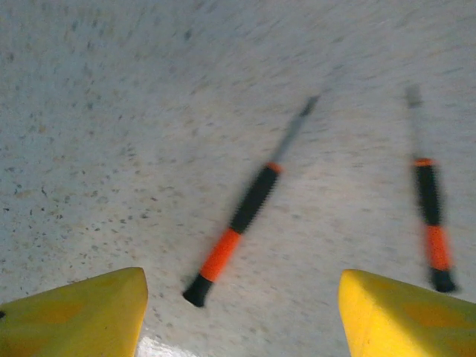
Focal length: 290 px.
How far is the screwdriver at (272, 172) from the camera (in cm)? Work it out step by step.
True span ≈ 14.8 cm
Edges: (191, 302), (319, 98)
Span in pixels = √((319 - 191)² + (302 - 98)²) = 241 px
Distance from the camera = focal length × true span / span in pixels = 290 × 14.8 / 241 = 17.8 cm
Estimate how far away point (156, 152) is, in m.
0.169
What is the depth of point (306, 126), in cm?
18.5
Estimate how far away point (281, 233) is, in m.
0.186
